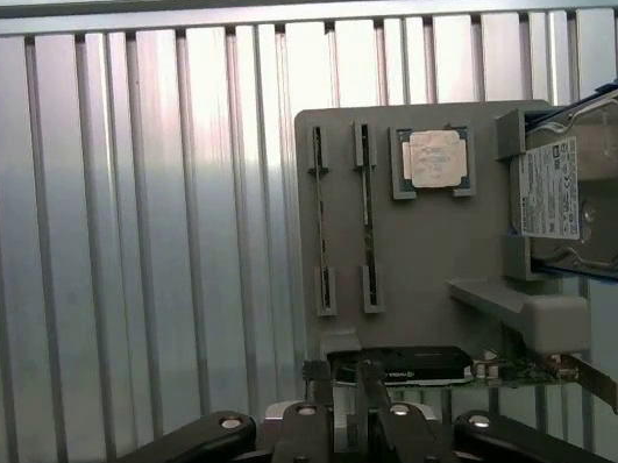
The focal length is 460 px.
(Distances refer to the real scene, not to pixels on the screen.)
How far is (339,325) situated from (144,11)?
0.295m

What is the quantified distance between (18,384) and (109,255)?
129 mm

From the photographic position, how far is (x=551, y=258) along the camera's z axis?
30.5 cm

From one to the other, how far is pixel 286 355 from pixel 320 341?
0.035 m

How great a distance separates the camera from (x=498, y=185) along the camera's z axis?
1.183 feet

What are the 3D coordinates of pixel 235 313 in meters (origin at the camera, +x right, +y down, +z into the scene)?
(-0.059, 0.066, 0.371)

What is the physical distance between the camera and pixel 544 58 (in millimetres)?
368

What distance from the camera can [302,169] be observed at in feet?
1.189

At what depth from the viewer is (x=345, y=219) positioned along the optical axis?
36.0 centimetres

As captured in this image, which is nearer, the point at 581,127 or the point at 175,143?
the point at 581,127

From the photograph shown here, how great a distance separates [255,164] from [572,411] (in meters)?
0.336

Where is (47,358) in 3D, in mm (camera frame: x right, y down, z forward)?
(-212, 103, 372)

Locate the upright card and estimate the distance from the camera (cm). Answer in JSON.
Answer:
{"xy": [416, 364], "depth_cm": 29.8}

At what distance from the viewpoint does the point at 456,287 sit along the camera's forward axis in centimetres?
34.9

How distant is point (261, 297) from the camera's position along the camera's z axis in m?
0.371

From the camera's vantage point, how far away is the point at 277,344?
0.371m

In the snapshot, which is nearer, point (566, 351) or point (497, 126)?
point (566, 351)

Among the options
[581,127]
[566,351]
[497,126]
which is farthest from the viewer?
[497,126]
